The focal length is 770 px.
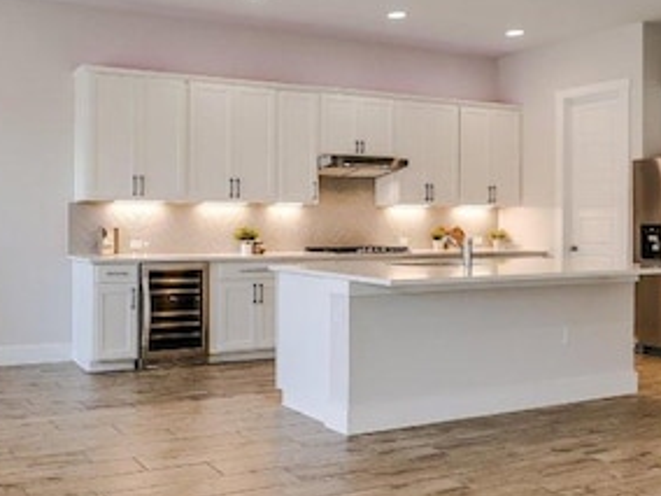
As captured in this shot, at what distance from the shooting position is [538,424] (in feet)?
16.4

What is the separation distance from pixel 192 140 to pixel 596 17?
383 cm

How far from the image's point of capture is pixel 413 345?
483 centimetres

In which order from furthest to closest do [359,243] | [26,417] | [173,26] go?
[359,243], [173,26], [26,417]

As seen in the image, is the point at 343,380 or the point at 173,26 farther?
the point at 173,26

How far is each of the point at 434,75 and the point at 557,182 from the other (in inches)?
67.4

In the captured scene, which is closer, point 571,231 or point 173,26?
point 173,26

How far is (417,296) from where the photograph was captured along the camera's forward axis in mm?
4802

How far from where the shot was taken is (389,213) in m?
8.44

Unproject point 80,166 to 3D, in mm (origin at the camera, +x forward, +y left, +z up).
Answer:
(6267, 2133, 696)

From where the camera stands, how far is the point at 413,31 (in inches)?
307

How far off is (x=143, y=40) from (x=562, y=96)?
14.2ft

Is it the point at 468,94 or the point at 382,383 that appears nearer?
the point at 382,383

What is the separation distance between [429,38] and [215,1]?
2.58 meters

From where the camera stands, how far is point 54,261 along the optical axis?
6.32m

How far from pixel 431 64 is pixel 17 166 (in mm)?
4706

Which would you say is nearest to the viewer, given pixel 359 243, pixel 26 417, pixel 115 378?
pixel 26 417

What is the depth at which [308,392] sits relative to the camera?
4905 millimetres

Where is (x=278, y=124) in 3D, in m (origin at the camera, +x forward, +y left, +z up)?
(7.17, 0.51, 1.16)

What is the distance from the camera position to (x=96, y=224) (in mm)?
6509

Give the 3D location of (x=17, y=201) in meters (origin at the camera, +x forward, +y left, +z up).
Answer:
(6.12, 2.64, 0.39)

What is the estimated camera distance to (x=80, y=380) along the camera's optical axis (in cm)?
567

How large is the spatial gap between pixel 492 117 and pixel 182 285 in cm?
412
